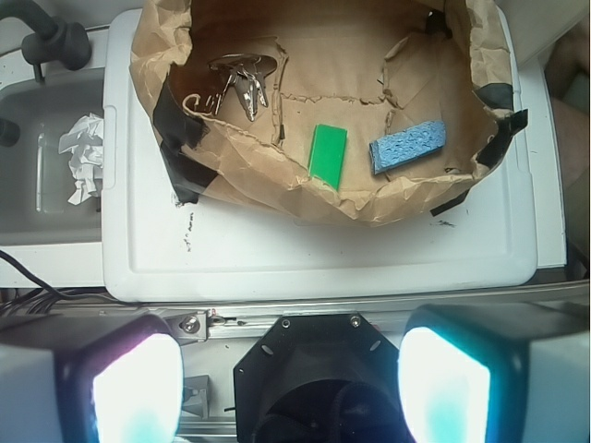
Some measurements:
Estimate the distance between the camera and point 380,24. Measure in inches.
Answer:
11.1
Give the depth of point 211,78 relative to the camera. Measure in inches.
Answer:
11.2
Find the distance between point 162,289 and the camera. Measure in inches.
Answer:
10.8
Point 54,292: more than 6 inches from the lens or not? True or false?
Answer:
true
please estimate depth for point 243,105
Measure in inches.
Answer:
11.1
